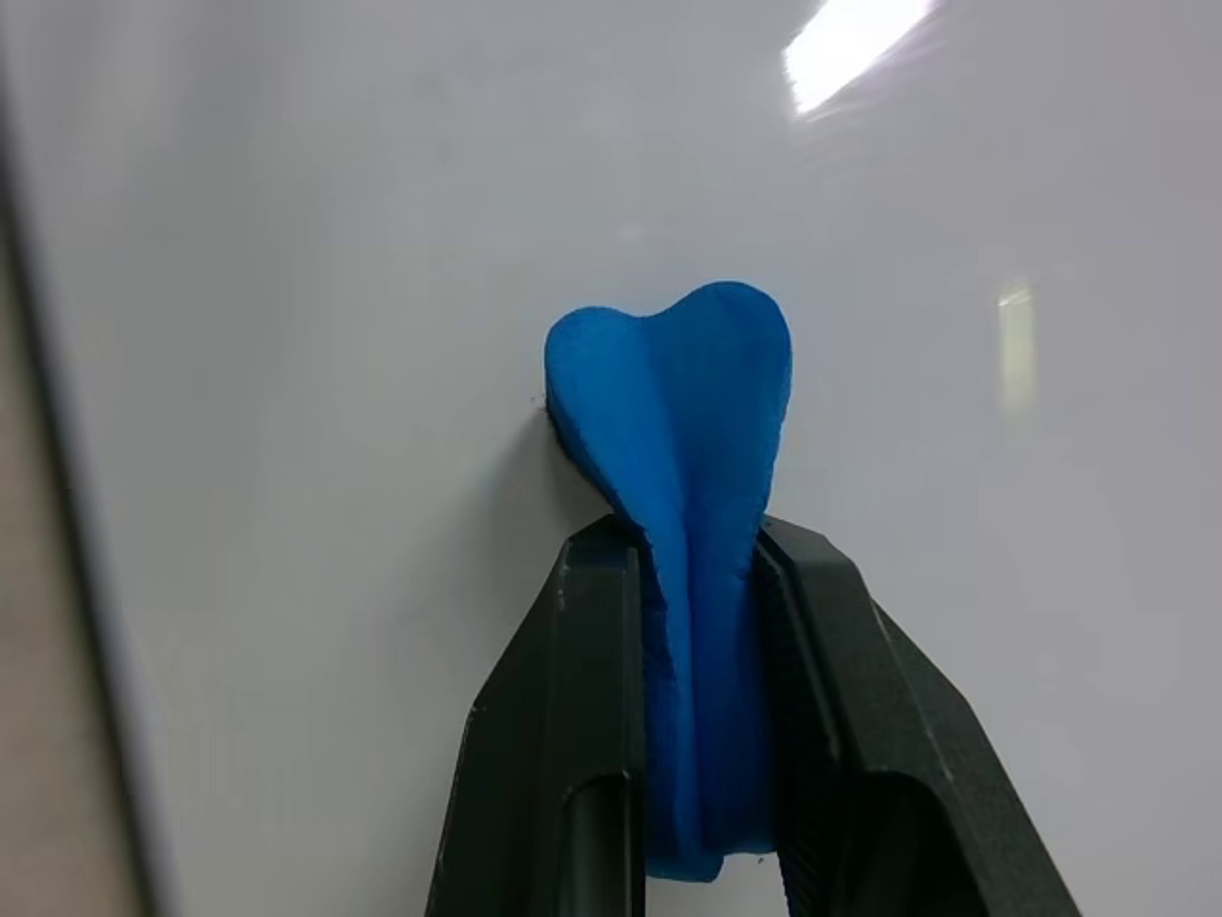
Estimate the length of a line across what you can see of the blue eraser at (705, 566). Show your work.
Real size ≈ 6.7 cm
Opposite edges: (657, 313), (760, 850)
Size in the image = sqrt((760 - 657)^2 + (850 - 313)^2) = 547 px
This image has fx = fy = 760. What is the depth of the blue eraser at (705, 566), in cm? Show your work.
Distance = focal length * real size / size in the image = 760 * 6.7 / 547 = 9.3 cm
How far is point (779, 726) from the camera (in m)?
0.07
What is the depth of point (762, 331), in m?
0.10
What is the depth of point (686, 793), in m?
0.08
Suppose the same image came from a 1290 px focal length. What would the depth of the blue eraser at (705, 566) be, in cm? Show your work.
Distance = focal length * real size / size in the image = 1290 * 6.7 / 547 = 15.8 cm
